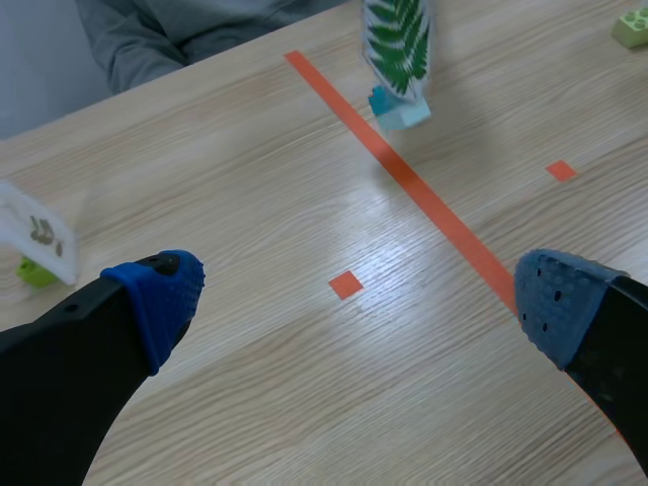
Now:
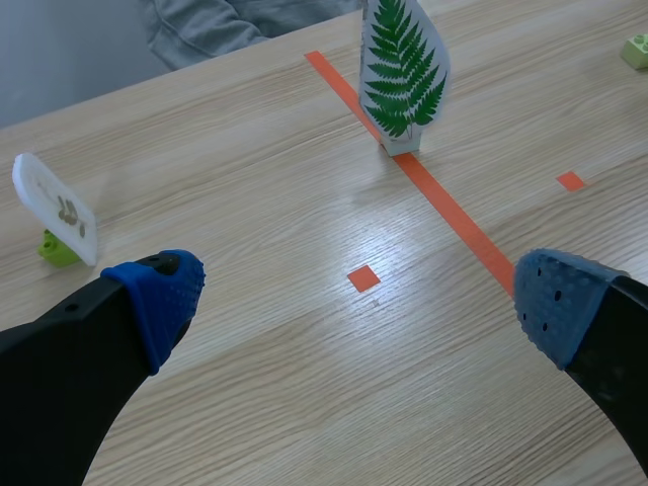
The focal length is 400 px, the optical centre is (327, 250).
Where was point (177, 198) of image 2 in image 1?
[156, 211]
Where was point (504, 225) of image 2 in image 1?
[491, 221]
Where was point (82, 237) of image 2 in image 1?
[59, 256]
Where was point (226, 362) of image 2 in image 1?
[205, 379]
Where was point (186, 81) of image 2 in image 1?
[165, 90]
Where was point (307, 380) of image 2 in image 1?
[288, 394]
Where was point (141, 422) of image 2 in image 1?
[120, 445]
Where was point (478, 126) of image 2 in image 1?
[462, 118]
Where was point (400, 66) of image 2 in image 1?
moved
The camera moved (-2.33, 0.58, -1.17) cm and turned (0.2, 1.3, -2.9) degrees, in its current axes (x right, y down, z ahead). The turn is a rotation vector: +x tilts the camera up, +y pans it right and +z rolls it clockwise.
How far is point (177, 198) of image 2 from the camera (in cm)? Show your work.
In image 1: (156, 211)
Lens distortion: small
Without the rotation = (156, 211) rotated by (-0.2, -1.3, 2.9) degrees = (147, 203)
Parallax in x = 147 - 177 = -30 px
Pixels from centre = 147 - 327 = -180 px
Depth = (focal length · move right - pixels from centre · move ahead) / parallax = (400 · (-2.33) - (-180) · (-1.17)) / (-30) = (-932 - 210.6) / (-30) = -1142.6 / (-30) = 38.1 cm
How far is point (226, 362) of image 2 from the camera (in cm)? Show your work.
In image 1: (205, 379)
Lens distortion: small
Without the rotation = (205, 379) rotated by (-0.2, -1.3, 2.9) degrees = (188, 375)
Parallax in x = 188 - 226 = -38 px
Pixels from centre = 188 - 327 = -139 px
Depth = (focal length · move right - pixels from centre · move ahead) / parallax = (400 · (-2.33) - (-139) · (-1.17)) / (-38) = (-932 - 162.63) / (-38) = -1094.63 / (-38) = 28.8 cm
